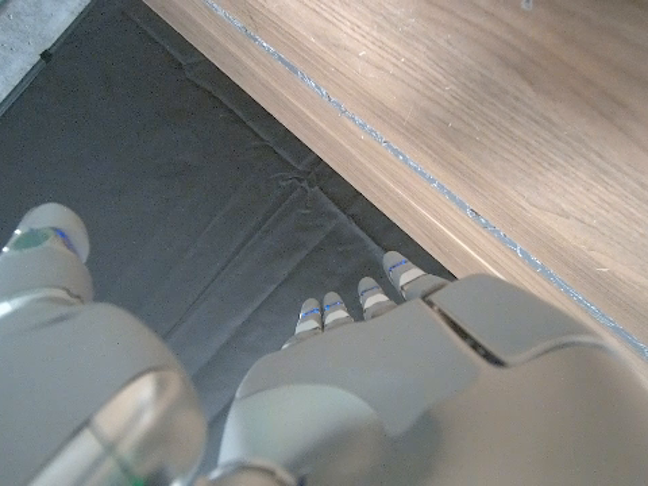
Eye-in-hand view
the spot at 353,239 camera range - 597 mm
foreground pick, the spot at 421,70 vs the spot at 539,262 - the spot at 421,70
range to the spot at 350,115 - 333 mm
